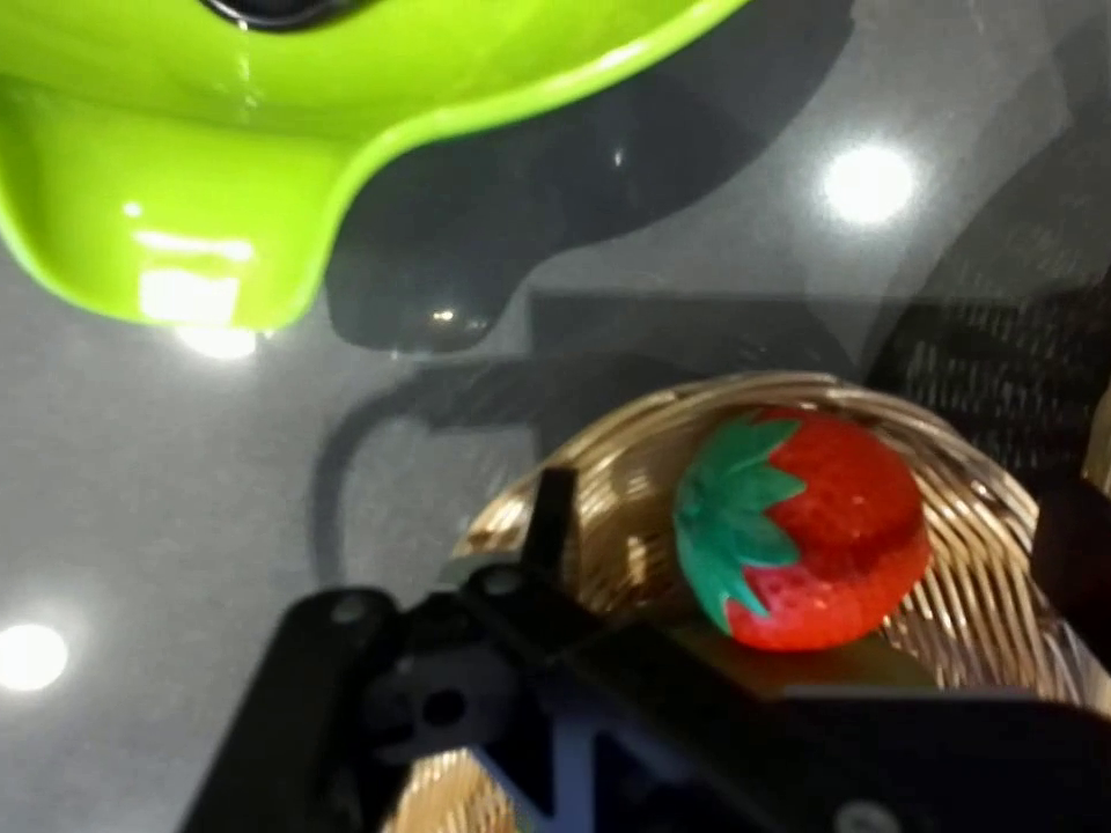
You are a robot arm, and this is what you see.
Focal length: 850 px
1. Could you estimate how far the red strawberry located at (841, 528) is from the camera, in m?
0.142 m.
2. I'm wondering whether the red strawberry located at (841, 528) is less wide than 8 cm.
Yes.
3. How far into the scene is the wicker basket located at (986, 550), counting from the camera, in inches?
7.2 in.
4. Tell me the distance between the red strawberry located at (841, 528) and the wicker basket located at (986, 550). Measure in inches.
2.3 in.
